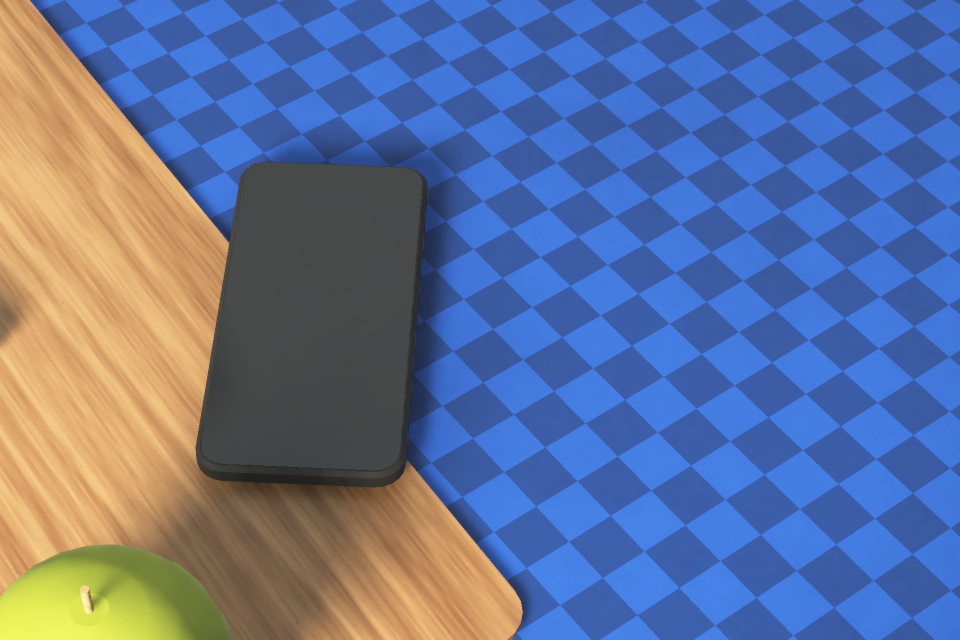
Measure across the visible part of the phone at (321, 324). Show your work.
Real size ≈ 7.0 cm
Opposite edges: (217, 316), (416, 332)
Size in the image = √((416 − 217)² + (332 − 316)²) = 200 px
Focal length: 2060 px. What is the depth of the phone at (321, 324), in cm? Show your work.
Depth = focal length × real size ÷ size in the image = 2060 × 7.0 ÷ 200 = 72.1 cm
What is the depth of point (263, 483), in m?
0.684
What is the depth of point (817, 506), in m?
0.685
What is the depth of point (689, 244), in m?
0.762
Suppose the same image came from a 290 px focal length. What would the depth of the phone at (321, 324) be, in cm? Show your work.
Depth = focal length × real size ÷ size in the image = 290 × 7.0 ÷ 200 = 10.2 cm
